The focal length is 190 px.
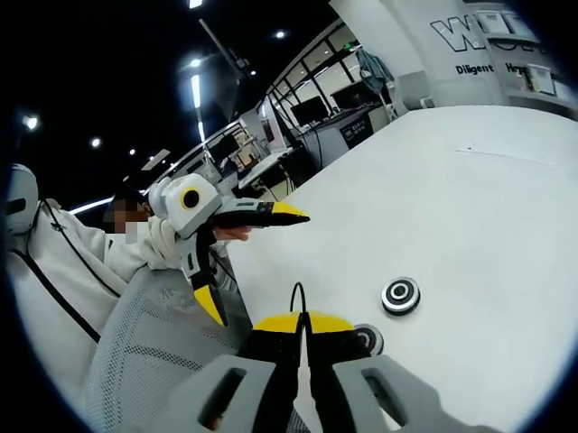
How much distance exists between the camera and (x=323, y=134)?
2.10 m

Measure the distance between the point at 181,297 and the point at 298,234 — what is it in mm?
266

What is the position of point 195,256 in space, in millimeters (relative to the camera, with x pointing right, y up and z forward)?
(-123, -41, 203)

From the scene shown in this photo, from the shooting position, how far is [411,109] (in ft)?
5.58

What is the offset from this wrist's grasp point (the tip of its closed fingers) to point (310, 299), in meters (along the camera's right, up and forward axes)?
(0.012, -0.046, 0.127)

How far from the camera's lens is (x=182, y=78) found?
2053mm

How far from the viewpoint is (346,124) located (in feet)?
6.28

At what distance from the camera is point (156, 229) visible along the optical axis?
0.839 feet

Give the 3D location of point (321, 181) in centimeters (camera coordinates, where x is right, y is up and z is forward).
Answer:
(7.4, 12.8, 59.4)

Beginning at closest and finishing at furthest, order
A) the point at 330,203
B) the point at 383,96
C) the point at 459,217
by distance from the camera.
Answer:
1. the point at 459,217
2. the point at 330,203
3. the point at 383,96

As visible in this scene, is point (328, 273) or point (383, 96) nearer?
point (328, 273)

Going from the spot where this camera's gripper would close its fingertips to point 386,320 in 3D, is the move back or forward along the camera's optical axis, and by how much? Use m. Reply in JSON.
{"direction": "forward", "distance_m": 0.044}

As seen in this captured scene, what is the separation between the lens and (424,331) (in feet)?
0.44

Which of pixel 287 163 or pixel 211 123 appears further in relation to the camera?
pixel 211 123

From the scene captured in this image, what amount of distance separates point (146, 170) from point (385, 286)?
18.068 feet

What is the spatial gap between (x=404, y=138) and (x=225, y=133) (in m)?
5.14

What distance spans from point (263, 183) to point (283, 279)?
138.46 inches

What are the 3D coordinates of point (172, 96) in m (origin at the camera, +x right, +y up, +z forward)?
(-2.258, 2.253, 2.333)

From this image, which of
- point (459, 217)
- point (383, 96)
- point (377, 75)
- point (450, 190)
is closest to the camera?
point (459, 217)

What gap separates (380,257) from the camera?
245 mm

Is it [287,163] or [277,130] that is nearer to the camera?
[277,130]

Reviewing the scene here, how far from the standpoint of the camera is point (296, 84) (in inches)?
147.20

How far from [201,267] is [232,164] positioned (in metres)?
3.76

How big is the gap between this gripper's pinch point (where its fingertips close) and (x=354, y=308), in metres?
0.11

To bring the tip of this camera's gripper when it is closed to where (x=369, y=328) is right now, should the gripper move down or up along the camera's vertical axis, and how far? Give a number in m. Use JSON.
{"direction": "down", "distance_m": 0.043}

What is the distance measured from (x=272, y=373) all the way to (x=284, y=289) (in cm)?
25.6

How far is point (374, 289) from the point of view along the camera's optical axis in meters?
0.21
